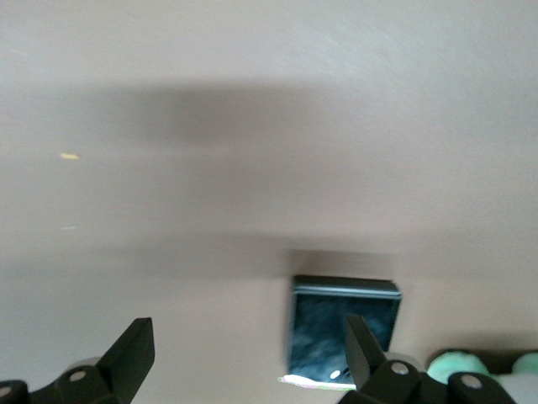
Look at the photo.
Query: My camera shows the green plush toy at <519, 383>; should I move up or down in this frame to point straight at it?
Result: Down.
Query: From the tips of the fingers, how far forward along the approach axis is the green plush toy at <519, 383>? Write numbers in words.
Result: Thirty-nine millimetres.
Query: What's the lateral misalignment of the green plush toy at <519, 383> relative to the jaws? Write numbers in words.
Result: One hundred seventy-four millimetres to the right.
